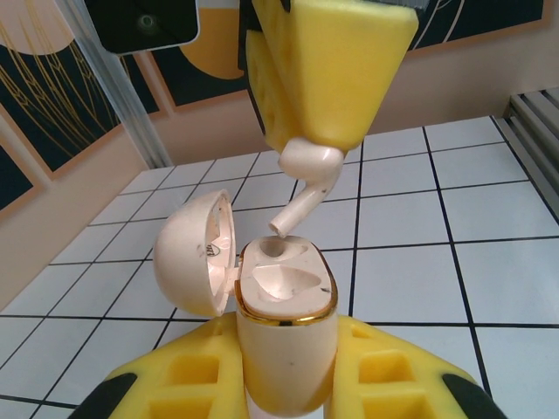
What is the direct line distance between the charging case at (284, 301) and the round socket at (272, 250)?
0.030m
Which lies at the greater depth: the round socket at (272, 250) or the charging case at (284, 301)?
the round socket
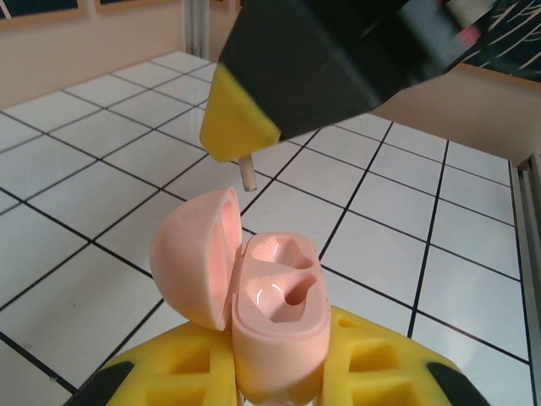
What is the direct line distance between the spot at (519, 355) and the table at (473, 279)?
0.080m
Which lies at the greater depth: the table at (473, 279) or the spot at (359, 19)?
the table at (473, 279)
